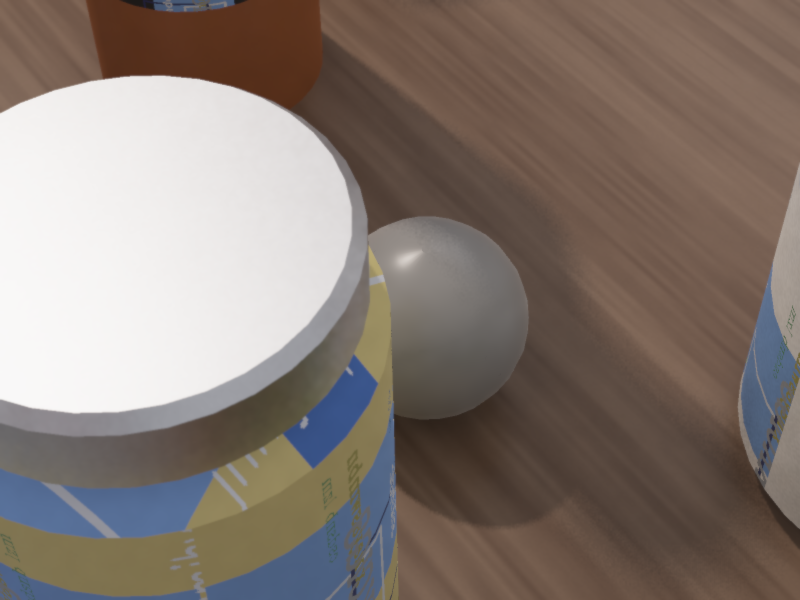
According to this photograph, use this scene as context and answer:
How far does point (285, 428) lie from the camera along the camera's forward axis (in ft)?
0.600

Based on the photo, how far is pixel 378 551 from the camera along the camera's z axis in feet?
0.737

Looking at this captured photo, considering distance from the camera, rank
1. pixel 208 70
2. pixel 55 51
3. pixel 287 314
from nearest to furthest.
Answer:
pixel 287 314 → pixel 208 70 → pixel 55 51

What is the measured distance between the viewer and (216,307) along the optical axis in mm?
180

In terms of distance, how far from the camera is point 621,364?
327 millimetres

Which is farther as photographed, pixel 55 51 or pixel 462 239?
pixel 55 51

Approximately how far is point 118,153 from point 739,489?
0.164 m

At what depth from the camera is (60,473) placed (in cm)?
17.6

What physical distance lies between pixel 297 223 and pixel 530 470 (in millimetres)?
135

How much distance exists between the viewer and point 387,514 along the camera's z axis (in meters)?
0.224

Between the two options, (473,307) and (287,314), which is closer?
(287,314)

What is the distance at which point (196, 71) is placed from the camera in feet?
1.185

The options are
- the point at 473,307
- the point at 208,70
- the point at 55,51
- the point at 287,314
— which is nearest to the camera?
the point at 287,314

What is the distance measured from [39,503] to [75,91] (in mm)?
60

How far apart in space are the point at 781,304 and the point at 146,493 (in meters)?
0.139

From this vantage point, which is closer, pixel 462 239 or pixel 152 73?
pixel 462 239

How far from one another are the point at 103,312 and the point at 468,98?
22.0 cm

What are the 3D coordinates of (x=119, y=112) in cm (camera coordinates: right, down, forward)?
(-3.9, -2.6, 20.3)

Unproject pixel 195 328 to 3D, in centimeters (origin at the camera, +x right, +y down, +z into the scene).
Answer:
(-2.5, 0.3, 17.7)

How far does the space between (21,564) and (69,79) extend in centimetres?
22.5

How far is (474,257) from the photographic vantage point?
29.4 cm

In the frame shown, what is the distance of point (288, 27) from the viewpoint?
14.37 inches

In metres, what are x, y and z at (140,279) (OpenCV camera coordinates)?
(-0.033, -0.003, 0.183)
